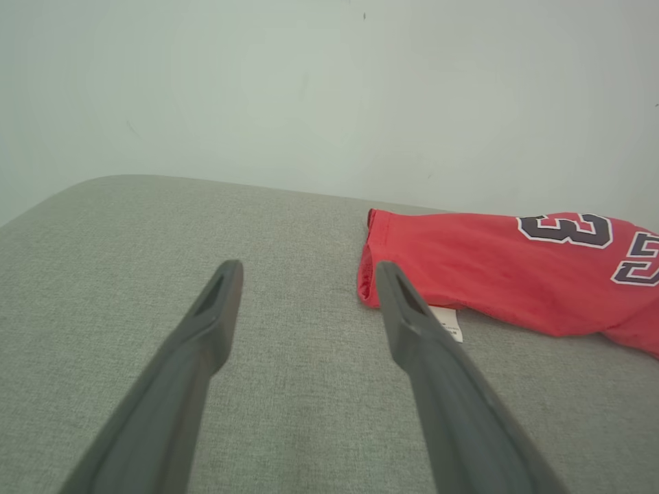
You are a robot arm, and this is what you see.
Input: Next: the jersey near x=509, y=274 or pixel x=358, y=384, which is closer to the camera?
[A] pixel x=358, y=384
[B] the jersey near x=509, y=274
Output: [A]
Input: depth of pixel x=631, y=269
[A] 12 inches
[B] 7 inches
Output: [A]
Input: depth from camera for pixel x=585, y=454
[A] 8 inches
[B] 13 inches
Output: [A]
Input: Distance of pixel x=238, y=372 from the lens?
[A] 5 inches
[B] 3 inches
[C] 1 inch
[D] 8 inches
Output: [D]
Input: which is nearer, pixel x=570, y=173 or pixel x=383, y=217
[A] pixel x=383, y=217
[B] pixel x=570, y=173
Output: [A]
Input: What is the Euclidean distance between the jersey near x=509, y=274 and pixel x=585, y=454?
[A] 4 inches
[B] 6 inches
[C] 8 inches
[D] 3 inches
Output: [B]
